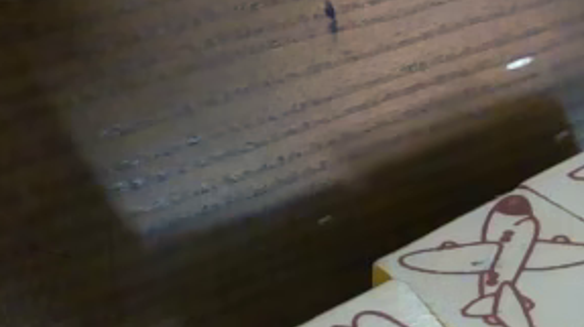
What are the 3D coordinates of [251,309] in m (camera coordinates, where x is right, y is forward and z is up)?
(-0.007, 0.107, -0.024)

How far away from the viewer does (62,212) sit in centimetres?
9.0

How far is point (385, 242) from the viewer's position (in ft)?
0.38

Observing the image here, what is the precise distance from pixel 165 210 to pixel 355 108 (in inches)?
1.36

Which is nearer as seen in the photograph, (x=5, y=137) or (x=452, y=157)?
(x=5, y=137)

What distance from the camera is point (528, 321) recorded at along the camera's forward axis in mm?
90

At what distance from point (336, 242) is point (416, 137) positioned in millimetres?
22

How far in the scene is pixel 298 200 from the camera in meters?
0.11

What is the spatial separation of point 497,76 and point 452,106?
0.034ft

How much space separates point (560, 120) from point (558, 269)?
0.135ft

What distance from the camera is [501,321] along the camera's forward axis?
91 mm

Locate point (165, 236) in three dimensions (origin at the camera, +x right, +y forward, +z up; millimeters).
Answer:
(-19, 98, -11)

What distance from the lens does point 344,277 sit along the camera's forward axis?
114 millimetres

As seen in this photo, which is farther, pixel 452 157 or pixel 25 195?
pixel 452 157

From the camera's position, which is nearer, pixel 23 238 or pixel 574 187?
pixel 23 238

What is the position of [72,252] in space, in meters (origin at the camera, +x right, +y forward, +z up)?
(-0.032, 0.092, -0.013)

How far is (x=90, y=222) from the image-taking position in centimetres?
9.2

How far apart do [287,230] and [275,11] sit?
0.03m

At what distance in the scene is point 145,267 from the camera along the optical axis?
0.10 meters

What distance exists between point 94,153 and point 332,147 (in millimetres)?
38

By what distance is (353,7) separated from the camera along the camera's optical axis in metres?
0.10
